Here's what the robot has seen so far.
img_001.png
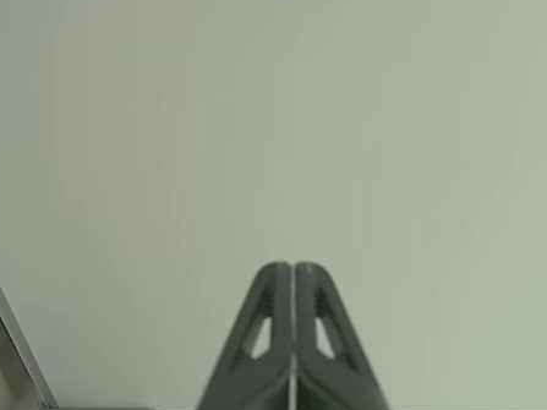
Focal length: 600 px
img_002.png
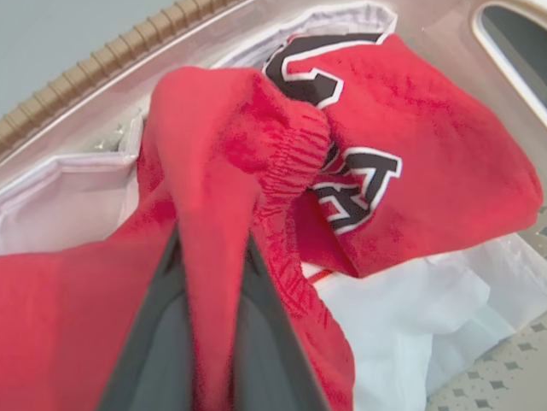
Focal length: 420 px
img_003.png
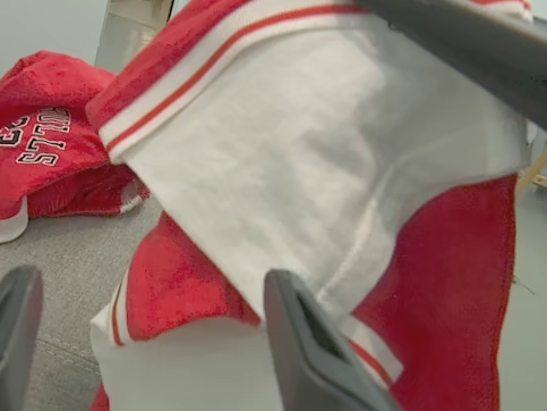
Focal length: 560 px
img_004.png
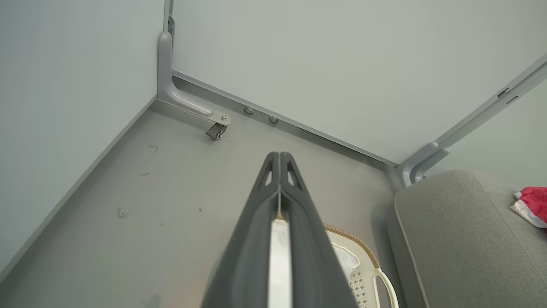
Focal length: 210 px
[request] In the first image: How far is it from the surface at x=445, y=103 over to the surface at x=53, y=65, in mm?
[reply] 373
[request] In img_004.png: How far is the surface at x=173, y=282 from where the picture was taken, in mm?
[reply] 387
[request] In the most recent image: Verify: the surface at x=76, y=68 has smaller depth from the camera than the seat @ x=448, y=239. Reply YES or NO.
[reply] YES
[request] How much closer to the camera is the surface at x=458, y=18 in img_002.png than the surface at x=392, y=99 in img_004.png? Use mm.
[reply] 441
